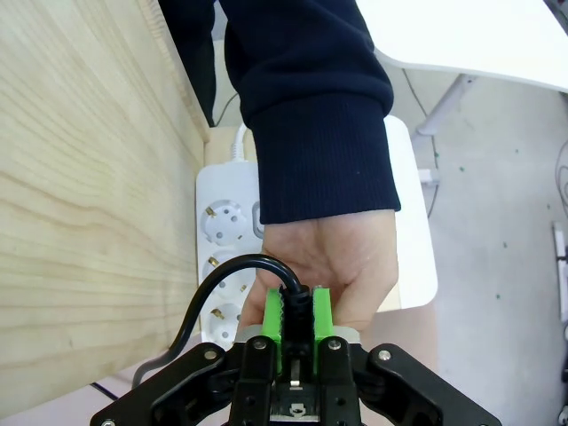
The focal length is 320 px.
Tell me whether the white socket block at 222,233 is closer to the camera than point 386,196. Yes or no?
No.
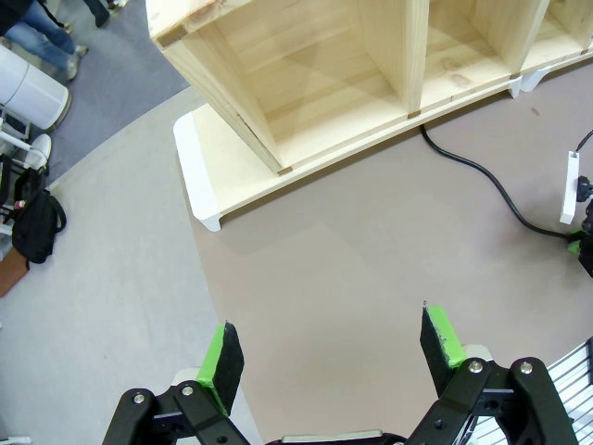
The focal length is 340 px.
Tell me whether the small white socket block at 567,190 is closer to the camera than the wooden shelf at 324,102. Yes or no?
Yes.
